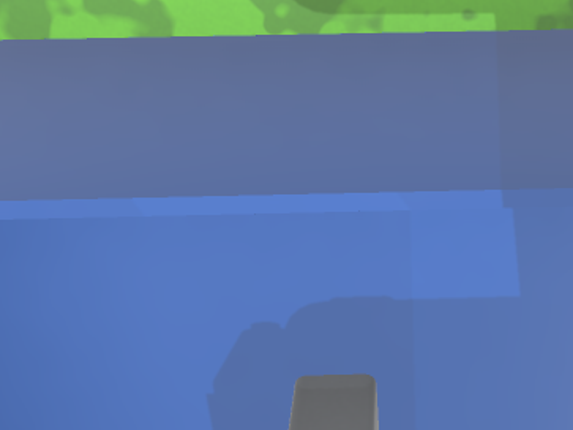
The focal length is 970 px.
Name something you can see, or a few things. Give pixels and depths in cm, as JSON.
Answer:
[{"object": "tray", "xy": [477, 331], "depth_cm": 15.9}]

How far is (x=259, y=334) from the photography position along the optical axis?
0.163 metres

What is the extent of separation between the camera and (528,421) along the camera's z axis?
16.8cm

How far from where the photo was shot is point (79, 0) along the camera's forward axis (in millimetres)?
141

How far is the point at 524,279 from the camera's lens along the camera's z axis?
0.501 feet

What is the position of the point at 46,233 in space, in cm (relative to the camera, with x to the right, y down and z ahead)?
(-3.6, 0.3, 15.7)

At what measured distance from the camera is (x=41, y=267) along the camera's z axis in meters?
0.160

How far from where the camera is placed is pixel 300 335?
0.533 ft

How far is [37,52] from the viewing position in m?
0.139

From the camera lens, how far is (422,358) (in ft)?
0.533
